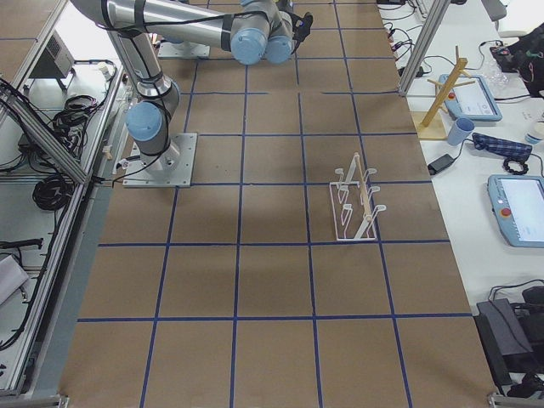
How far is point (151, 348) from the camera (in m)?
0.91
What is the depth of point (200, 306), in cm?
96.2
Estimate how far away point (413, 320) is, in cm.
93.4
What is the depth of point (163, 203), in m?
1.14
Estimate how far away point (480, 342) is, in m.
0.90
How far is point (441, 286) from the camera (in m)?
0.98
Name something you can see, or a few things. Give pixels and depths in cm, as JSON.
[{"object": "grey control box", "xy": [57, 61], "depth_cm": 220.4}, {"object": "blue cup on desk", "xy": [461, 127], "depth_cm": 130.1}, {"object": "wooden mug tree stand", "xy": [433, 123], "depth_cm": 140.3}, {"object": "blue checkered cloth", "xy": [482, 142], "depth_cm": 131.9}, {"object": "white wire cup rack", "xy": [354, 218], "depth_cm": 110.5}, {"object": "black power adapter", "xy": [444, 161], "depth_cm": 129.5}]
